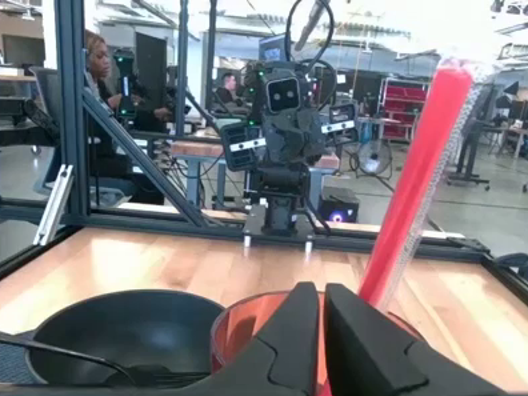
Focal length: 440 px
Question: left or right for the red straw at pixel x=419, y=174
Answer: right

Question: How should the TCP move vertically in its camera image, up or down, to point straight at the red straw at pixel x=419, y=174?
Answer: up

